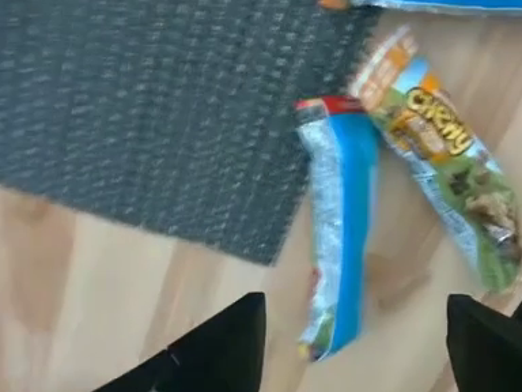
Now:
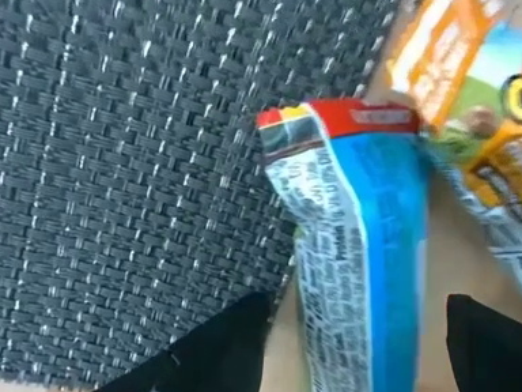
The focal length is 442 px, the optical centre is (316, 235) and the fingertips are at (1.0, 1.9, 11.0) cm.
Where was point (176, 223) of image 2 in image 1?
[248, 154]
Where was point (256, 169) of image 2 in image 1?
[289, 128]
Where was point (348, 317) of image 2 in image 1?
[333, 200]
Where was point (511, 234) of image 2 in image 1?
[420, 167]
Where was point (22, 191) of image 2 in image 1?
[177, 134]
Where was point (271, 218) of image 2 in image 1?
[297, 153]
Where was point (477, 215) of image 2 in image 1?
[401, 156]
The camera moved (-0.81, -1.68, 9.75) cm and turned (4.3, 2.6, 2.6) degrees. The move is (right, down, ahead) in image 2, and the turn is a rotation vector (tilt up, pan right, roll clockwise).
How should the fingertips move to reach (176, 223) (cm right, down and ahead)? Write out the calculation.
Same point in image 1: (248, 154)
Lens distortion: small
Without the rotation = (248, 154) rotated by (-4.3, -2.6, -2.6) degrees = (225, 191)
Shift in x = 225 − 176 = 49 px
Pixels from centre = 225 − 316 = -91 px
Depth = (focal length × move right − pixels from centre × move ahead) / shift = (442 × (-0.81) − (-91) × 9.75) / 49 = (-358.02 − (-887.25)) / 49 = 529.23 / 49 = 10.8 cm
Right of the camera = (x − centre x) × depth / focal length = (176 − 316) × 10.8 / 442 = -3.4 cm
Down from the camera = (y − centre y) × depth / focal length = (223 − 235) × 10.8 / 442 = -0.3 cm
From the fingertips = (right, down, depth) − fingertips = (-3.4, -0.3, 10.8) − (1.0, 1.9, 11.0) = (-4.4, -2.2, -0.2) cm
Between the fingers? no
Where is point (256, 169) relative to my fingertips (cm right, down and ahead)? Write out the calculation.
Same point in image 1: (289, 128)
Lens distortion: small, but the point shifts too little to triangulate reliably
Estimated depth ≈ 9.8 cm
Right of the camera = (x − centre x) × depth / focal length = (256 − 316) × 9.8 / 442 = -1.3 cm
Down from the camera = (y − centre y) × depth / focal length = (169 − 235) × 9.8 / 442 = -1.5 cm
From the fingertips = (right, down, depth) − fingertips = (-1.3, -1.5, 9.8) − (1.0, 1.9, 11.0) = (-2.3, -3.4, -1.2) cm
Between the fingers? no
